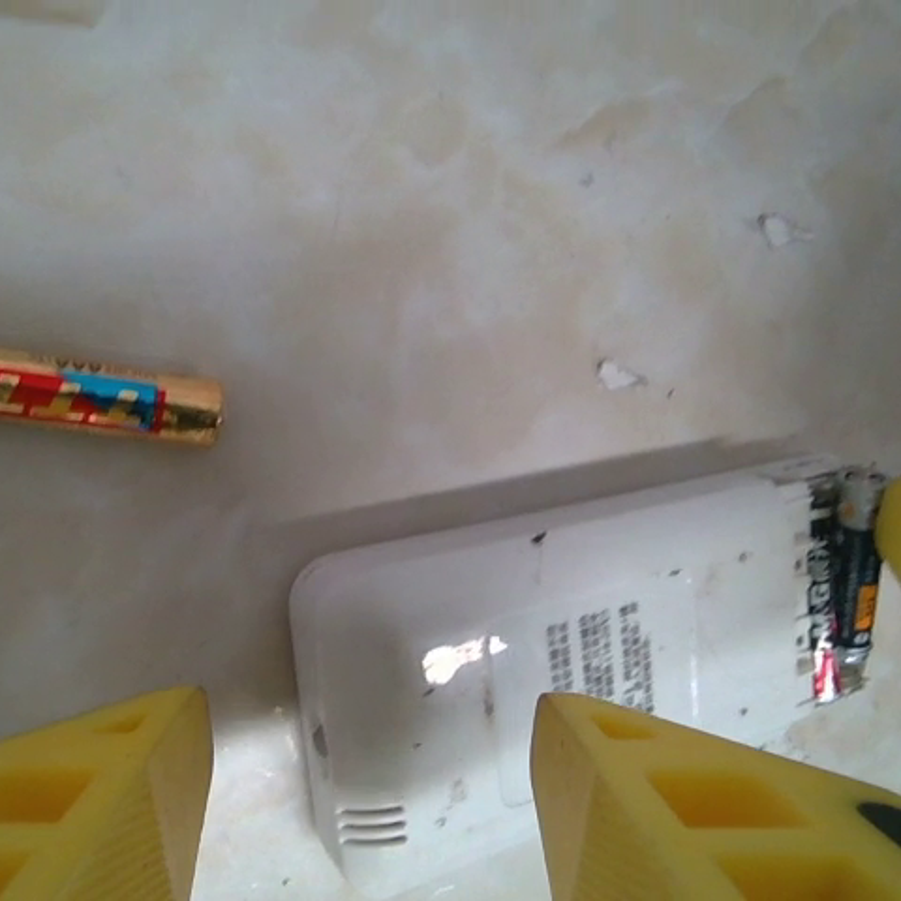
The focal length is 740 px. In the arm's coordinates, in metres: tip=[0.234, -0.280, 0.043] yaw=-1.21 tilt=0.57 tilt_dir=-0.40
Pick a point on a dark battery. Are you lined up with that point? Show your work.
Dark battery: at (860, 492)
Spot straight below the gripper: (324, 680)
Offset right in the picture ~ 0.108 m
Offset up in the picture ~ 0.025 m
Picture right, in the arm's axes = (cos(yaw), sin(yaw)) = (cos(-1.21), sin(-1.21)) = (0.353, -0.936)
Picture up, in the arm's axes = (-sin(yaw), cos(yaw)) = (0.936, 0.353)
Move = offset right * picture right + offset up * picture up = 0.108 * (0.353, -0.936) + 0.025 * (0.936, 0.353) = (0.062, -0.092) m
Goal = tip + move = (0.234, -0.280) + (0.062, -0.092) = (0.296, -0.372) m
Distance to move = sqrt(0.062**2 + (-0.092)**2) = 0.111 m
Lined up (within 0.02 m)? 0.111 >= 0.02, so no
